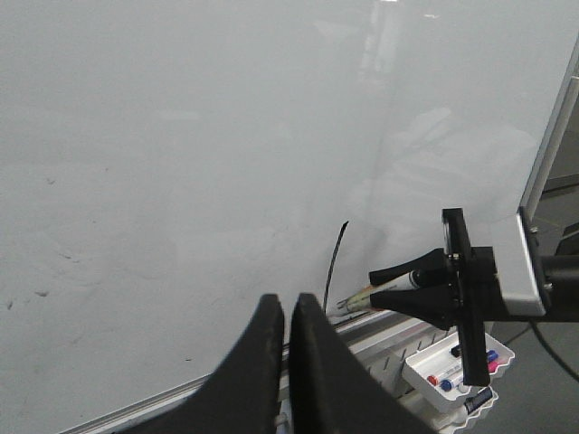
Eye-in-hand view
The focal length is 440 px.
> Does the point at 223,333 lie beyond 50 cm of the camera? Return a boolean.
False
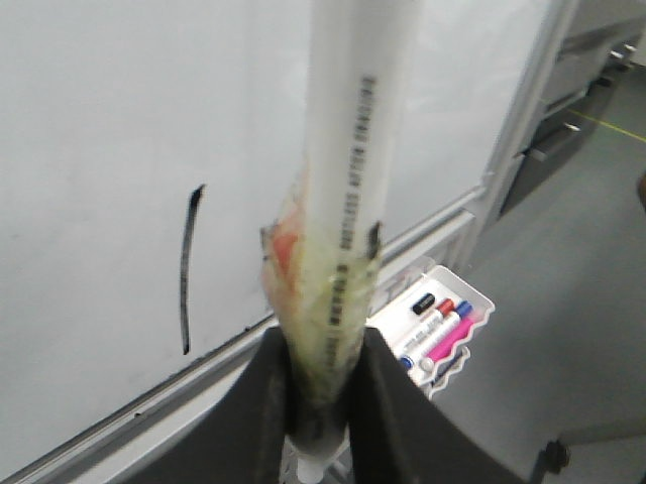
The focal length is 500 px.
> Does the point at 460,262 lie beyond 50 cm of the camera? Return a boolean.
True
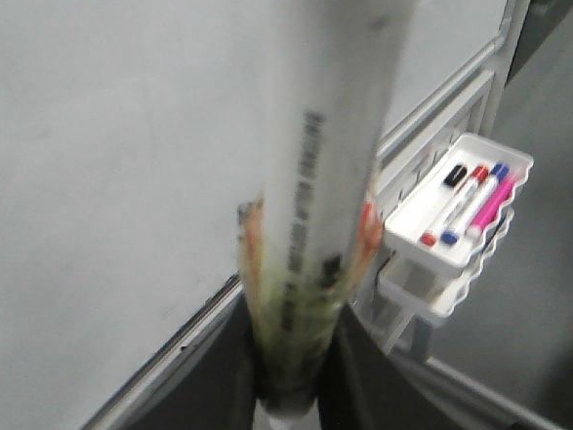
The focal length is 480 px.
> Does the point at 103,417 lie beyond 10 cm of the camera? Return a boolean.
True
